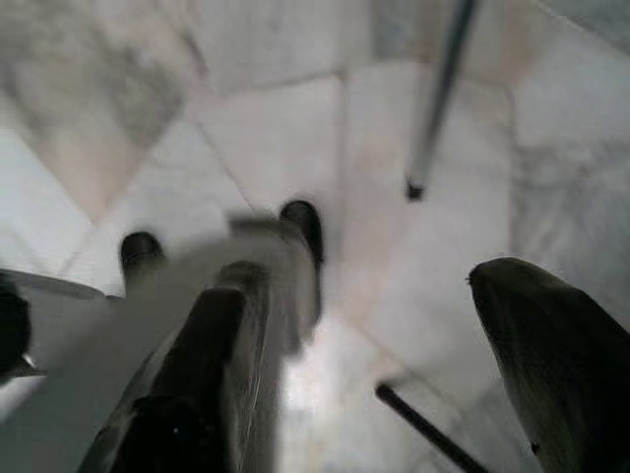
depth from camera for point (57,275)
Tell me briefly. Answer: Point (57,275) is at a depth of 65.3 centimeters.
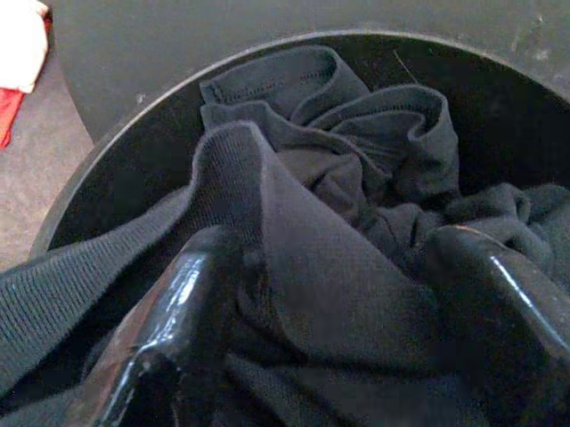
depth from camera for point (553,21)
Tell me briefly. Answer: Point (553,21) is at a depth of 25.0 centimeters.
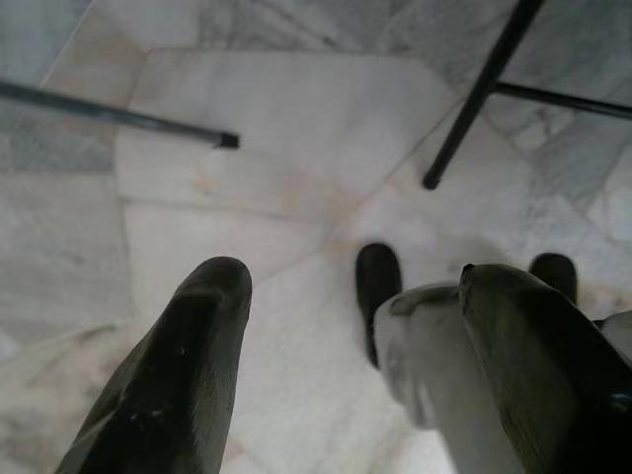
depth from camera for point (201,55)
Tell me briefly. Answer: Point (201,55) is at a depth of 63.6 centimeters.
